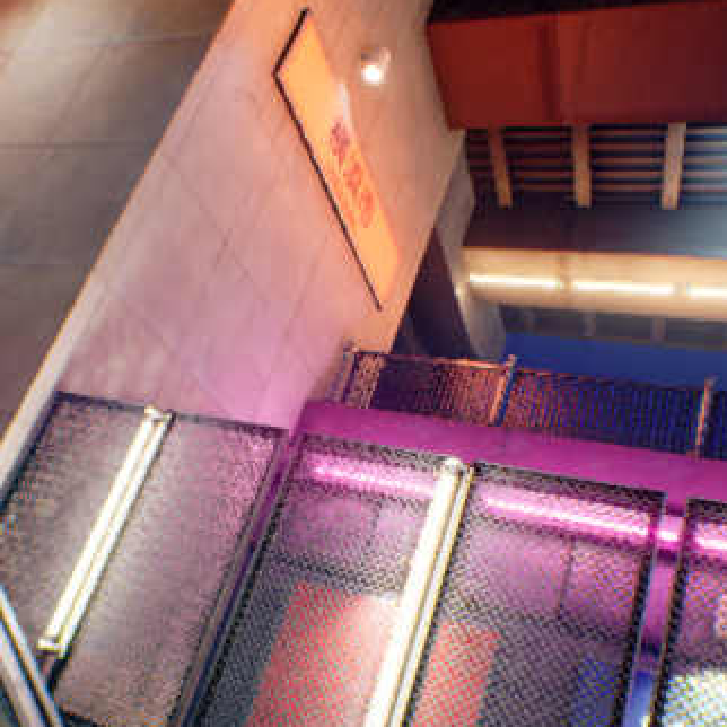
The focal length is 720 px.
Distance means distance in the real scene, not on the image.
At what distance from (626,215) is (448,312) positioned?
4480 mm

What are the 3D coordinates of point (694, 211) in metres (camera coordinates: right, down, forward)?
(6.93, -3.06, 16.02)

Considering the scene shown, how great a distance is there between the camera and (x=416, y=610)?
4142 mm

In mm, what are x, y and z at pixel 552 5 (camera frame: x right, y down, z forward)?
(2913, -5447, 12266)

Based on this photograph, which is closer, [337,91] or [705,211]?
[337,91]

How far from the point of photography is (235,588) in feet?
29.9

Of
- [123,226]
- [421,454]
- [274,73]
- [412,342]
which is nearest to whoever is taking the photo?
[421,454]

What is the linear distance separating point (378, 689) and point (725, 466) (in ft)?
19.2

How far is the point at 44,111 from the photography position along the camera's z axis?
8.28 m

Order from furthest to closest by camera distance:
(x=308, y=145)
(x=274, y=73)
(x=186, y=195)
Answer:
(x=308, y=145) → (x=274, y=73) → (x=186, y=195)

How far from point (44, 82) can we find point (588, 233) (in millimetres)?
11639

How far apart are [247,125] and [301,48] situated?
1.43 metres

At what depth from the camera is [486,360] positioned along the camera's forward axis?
2090 centimetres

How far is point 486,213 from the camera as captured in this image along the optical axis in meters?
17.7

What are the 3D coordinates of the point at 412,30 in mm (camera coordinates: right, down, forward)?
(754, -5233, 12542)

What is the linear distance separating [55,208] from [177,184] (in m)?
1.21

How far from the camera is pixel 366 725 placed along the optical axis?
12.8 ft

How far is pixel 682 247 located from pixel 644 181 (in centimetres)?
172

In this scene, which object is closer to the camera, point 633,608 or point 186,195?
point 633,608

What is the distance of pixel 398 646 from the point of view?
4030 mm

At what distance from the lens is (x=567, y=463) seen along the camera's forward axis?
8.77 m

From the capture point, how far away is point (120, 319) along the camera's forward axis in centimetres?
692
